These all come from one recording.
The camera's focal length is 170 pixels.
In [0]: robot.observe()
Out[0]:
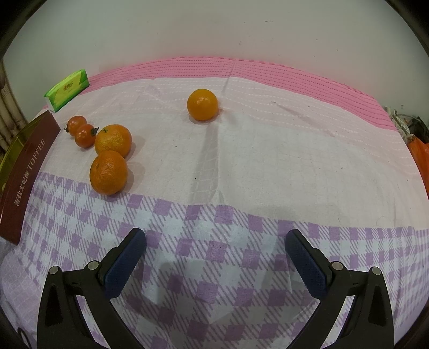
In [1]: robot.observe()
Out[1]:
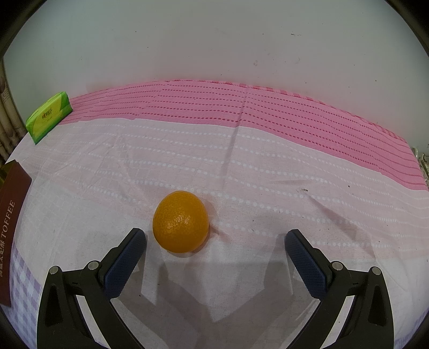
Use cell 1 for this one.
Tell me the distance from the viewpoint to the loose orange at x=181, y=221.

8.8 centimeters, roughly.

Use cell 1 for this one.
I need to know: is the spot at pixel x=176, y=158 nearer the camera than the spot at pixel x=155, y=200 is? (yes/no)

no

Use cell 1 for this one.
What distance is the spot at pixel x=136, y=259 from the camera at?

8.8 centimeters or so.

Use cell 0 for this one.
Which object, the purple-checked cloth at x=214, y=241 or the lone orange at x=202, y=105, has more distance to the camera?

The lone orange.

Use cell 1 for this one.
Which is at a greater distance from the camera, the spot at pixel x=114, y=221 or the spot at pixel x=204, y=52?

Farther: the spot at pixel x=204, y=52

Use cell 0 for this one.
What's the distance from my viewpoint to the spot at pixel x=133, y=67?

33.2 centimeters.

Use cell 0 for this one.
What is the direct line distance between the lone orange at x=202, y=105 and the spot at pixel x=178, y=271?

roughly 15.5 centimeters

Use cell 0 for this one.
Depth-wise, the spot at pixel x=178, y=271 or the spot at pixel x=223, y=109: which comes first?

The spot at pixel x=178, y=271 is closer to the camera.

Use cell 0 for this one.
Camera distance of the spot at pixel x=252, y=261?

Its depth is about 9.7 centimeters.

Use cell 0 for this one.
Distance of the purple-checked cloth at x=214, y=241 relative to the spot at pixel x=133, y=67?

Around 47.6 centimeters, point to point.

